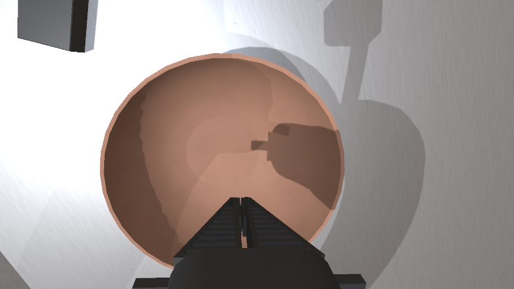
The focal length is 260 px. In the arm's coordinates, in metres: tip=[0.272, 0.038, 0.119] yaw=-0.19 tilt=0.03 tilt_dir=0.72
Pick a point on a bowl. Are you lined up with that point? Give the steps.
Bowl: at (219, 151)
Where the gripper would land: (232, 155)
Gap right in the picture ≈ -0.013 m
Gap up in the picture ≈ 0.006 m
Picture right, in the arm's axes = (cos(yaw), sin(yaw)) = (cos(-0.19), sin(-0.19)) = (0.982, -0.189)
Picture up, in the arm's axes = (-sin(yaw), cos(yaw)) = (0.189, 0.982)
Move = gap right × picture right + gap up × picture up = -0.013 × (0.982, -0.189) + 0.006 × (0.189, 0.982) = (-0.012, 0.008) m
New position = tip + move = (0.272, 0.038) + (-0.012, 0.008) = (0.260, 0.046) m
Distance to move = √((-0.012)² + 0.008²) = 0.014 m
Lined up (within 0.02 m)? 0.014 < 0.02, so yes
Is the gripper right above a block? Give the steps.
Block: at (54, 17)
Where the gripper would land: (232, 155)
Gap right in the picture ≈ -0.143 m
Gap up in the picture ≈ 0.127 m
Picture right, in the arm's axes = (cos(yaw), sin(yaw)) = (cos(-0.19), sin(-0.19)) = (0.982, -0.189)
Picture up, in the arm's axes = (-sin(yaw), cos(yaw)) = (0.189, 0.982)
Move = gap right × picture right + gap up × picture up = -0.143 × (0.982, -0.189) + 0.127 × (0.189, 0.982) = (-0.116, 0.152) m
New position = tip + move = (0.272, 0.038) + (-0.116, 0.152) = (0.156, 0.190) m
Distance to move = √((-0.116)² + 0.152²) = 0.191 m
Lined up (within 0.02 m)? 0.191 ≥ 0.02, so no
